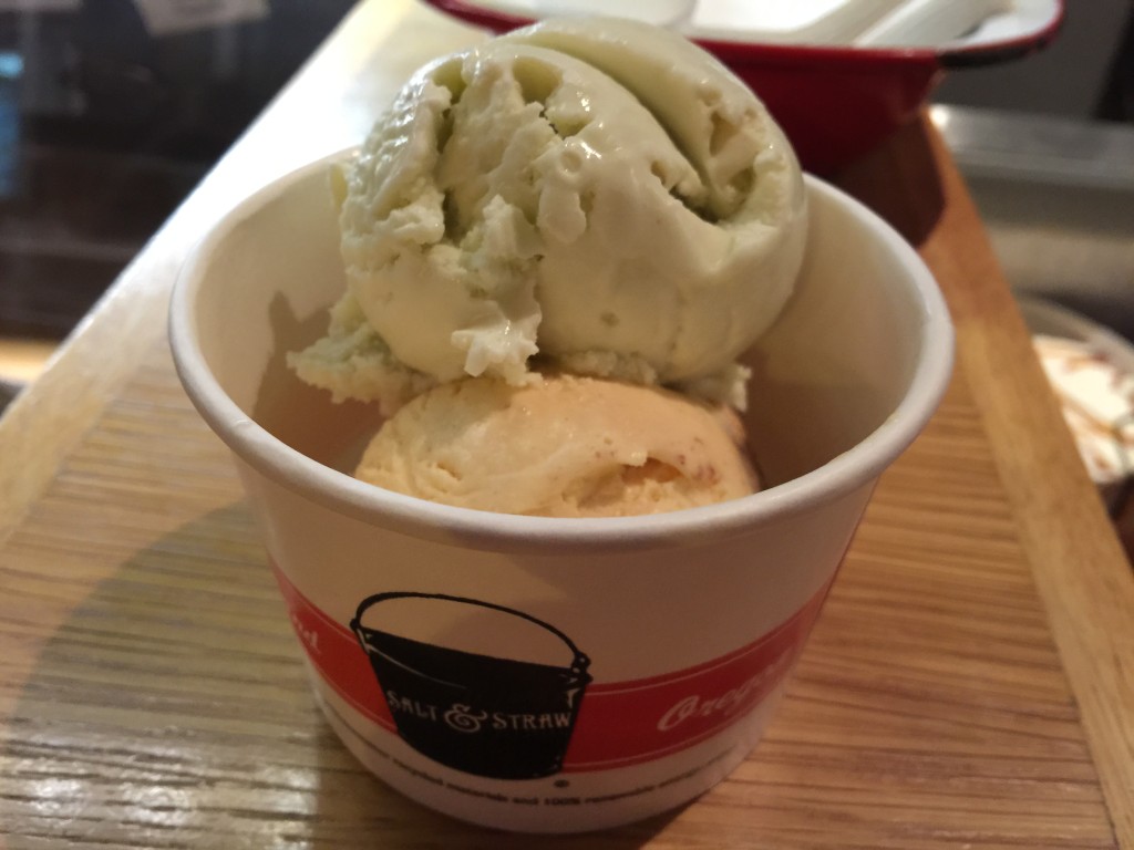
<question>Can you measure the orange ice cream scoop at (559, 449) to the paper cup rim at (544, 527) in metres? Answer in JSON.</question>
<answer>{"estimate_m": 0.029}</answer>
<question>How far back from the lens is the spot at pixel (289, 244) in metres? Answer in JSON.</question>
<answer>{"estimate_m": 0.226}</answer>
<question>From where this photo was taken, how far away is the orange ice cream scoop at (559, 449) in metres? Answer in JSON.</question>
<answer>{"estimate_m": 0.194}</answer>
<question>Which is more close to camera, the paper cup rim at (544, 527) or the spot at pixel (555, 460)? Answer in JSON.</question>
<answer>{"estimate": "paper cup rim at (544, 527)"}</answer>
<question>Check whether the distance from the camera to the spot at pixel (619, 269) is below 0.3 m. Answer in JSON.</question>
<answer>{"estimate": true}</answer>
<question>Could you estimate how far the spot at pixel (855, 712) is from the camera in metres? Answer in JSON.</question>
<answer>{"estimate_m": 0.226}</answer>
